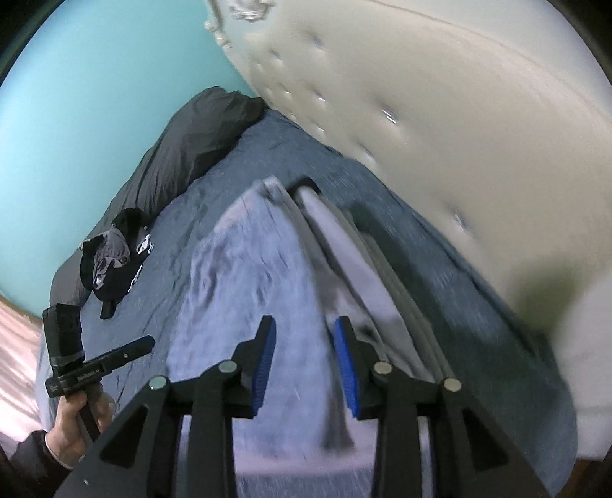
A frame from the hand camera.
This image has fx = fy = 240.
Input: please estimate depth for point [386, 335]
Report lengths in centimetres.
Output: roughly 15.1 centimetres
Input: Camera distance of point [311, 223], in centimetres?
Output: roughly 21.9 centimetres
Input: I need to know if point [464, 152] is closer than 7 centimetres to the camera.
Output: no
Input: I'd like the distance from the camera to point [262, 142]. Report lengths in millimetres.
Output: roughly 683 millimetres
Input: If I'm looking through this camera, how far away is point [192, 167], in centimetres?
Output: roughly 78.3 centimetres
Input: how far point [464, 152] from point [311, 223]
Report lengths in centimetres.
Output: roughly 15.4 centimetres
